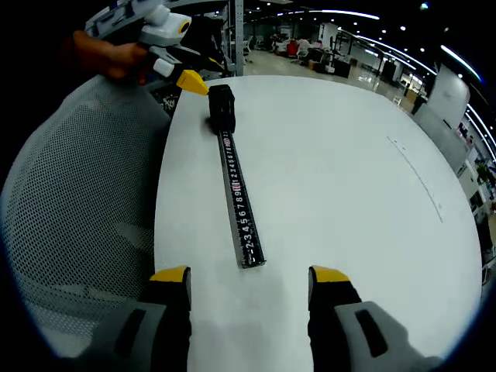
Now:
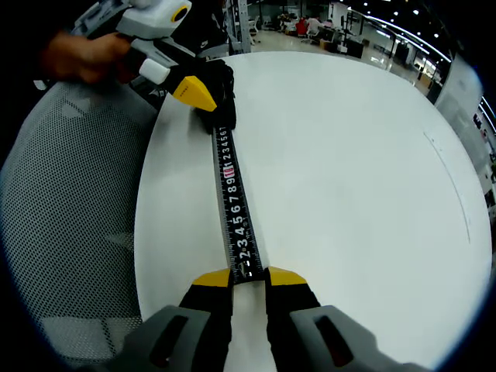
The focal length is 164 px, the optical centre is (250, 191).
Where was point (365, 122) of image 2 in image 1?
[329, 128]
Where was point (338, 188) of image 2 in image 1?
[302, 167]
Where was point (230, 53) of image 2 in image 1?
[225, 74]
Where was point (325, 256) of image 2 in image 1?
[294, 204]
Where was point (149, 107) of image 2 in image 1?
[163, 112]
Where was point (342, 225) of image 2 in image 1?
[305, 188]
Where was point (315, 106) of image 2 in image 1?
[291, 118]
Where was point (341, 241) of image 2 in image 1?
[305, 197]
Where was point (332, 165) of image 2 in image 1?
[299, 154]
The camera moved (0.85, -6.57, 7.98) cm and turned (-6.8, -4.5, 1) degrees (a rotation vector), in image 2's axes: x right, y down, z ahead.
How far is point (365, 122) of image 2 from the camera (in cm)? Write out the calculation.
In image 1: (329, 128)
Lens distortion: too large to triangulate
Depth by eye: about 20.7 cm
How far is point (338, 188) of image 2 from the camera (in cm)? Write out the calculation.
In image 1: (302, 167)
Lens distortion: too large to triangulate
Depth by eye: about 15.6 cm
